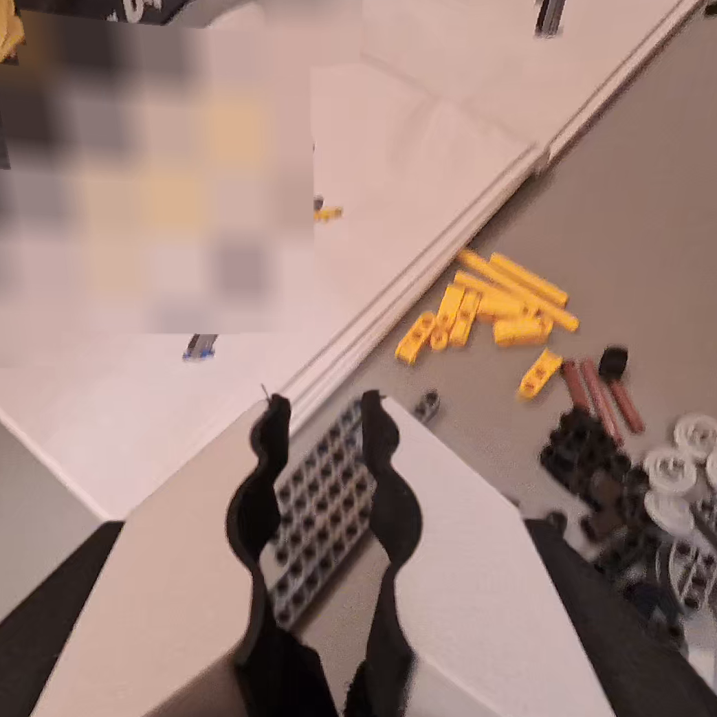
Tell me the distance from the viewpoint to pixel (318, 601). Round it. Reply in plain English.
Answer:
It's 19cm away.
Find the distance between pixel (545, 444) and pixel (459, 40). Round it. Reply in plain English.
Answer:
~24cm
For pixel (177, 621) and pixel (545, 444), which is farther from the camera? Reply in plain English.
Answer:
Pixel (545, 444) lies farther out.
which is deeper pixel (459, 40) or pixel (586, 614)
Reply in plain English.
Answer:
Pixel (459, 40) is farther.
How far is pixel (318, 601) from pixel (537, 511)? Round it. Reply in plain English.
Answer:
Roughly 9cm.
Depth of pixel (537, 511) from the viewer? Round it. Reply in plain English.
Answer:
About 21cm from the camera.
